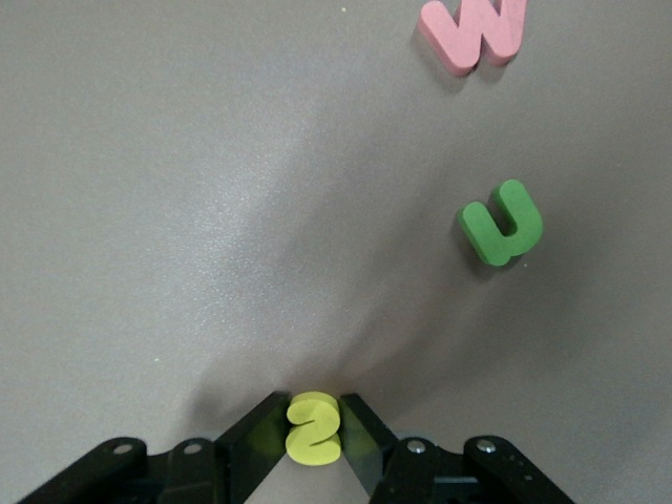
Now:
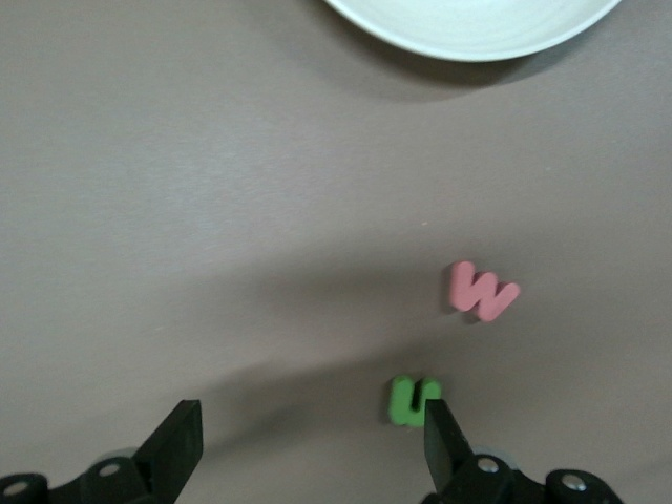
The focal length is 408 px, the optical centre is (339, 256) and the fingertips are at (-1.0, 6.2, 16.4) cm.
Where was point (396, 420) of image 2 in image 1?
[495, 261]
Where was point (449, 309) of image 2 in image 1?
[456, 80]
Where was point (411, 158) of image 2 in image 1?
out of view
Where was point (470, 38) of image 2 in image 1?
out of view
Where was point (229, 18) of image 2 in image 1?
out of view
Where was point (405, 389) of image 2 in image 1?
[478, 216]
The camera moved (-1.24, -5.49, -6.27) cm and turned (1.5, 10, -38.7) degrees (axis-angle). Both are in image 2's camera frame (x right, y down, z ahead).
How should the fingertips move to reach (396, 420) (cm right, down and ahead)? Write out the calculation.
Match in image 1: (495, 261)
Lens distortion: small
Corrected for the turn = (495, 261) rotated by (-1.5, -10, 38.7) degrees = (385, 340)
Disparity in y = 340 - 420 = -80 px
Pixels from centre = 340 - 256 = 84 px
Depth = (focal length * move down - pixels from centre * move ahead) / disparity = (408 * (-5.49) - 84 * (-6.27)) / (-80) = (-2239.92 - (-526.68)) / (-80) = -1713.24 / (-80) = 21.4 cm
Right of the camera = (x - centre x) * depth / focal length = (396 - 339) * 21.4 / 408 = 3.0 cm
Down from the camera = (y - centre y) * depth / focal length = (420 - 256) * 21.4 / 408 = 8.6 cm
Offset = (right, down, depth) - fingertips = (3.0, 8.6, 21.4) - (-1.0, 6.2, 16.4) = (4.0, 2.4, 5.0) cm
Between the fingers? no
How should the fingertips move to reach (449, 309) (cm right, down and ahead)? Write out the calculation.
Match in image 1: (456, 80)
Lens distortion: small
Corrected for the turn = (456, 80) rotated by (-1.5, -10, 38.7) degrees = (461, 183)
Disparity in y = 183 - 309 = -126 px
Pixels from centre = 183 - 256 = -73 px
Depth = (focal length * move down - pixels from centre * move ahead) / disparity = (408 * (-5.49) - (-73) * (-6.27)) / (-126) = (-2239.92 - 457.71) / (-126) = -2697.63 / (-126) = 21.4 cm
Right of the camera = (x - centre x) * depth / focal length = (449 - 339) * 21.4 / 408 = 5.8 cm
Down from the camera = (y - centre y) * depth / focal length = (309 - 256) * 21.4 / 408 = 2.8 cm
Offset = (right, down, depth) - fingertips = (5.8, 2.8, 21.4) - (-1.0, 6.2, 16.4) = (6.8, -3.4, 5.0) cm
Between the fingers? no
